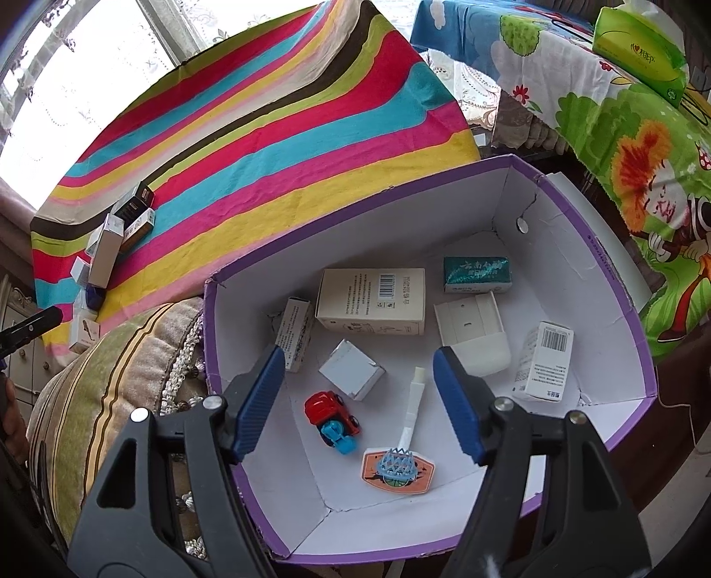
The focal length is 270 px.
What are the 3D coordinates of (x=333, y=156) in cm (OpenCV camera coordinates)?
(-2.7, -12.2, 26.0)

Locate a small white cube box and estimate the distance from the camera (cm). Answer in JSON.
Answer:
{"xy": [350, 373], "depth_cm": 23.0}

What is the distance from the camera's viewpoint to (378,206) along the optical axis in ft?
0.706

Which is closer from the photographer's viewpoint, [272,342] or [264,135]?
[272,342]

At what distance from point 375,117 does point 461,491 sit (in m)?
0.402

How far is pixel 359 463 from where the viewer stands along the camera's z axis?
0.716 ft

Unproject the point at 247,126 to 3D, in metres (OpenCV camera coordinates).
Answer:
(-0.174, -0.232, 0.351)

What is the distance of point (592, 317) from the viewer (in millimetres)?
170

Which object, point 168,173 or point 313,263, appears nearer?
point 313,263

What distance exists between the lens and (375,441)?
22.4 cm

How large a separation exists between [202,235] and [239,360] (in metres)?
0.137

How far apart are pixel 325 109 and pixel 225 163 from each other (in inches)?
5.97

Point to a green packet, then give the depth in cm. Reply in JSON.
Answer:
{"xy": [478, 274], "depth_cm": 25.0}

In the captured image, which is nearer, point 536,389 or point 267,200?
point 536,389

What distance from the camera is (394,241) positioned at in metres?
0.261

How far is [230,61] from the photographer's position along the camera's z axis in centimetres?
44.3

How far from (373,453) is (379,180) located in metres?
0.242

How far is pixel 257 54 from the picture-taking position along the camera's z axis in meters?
0.438

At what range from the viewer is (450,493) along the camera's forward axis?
7.13 inches

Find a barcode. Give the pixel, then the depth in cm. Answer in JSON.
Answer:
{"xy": [386, 285], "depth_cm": 24.1}

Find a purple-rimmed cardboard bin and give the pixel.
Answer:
(613, 276)
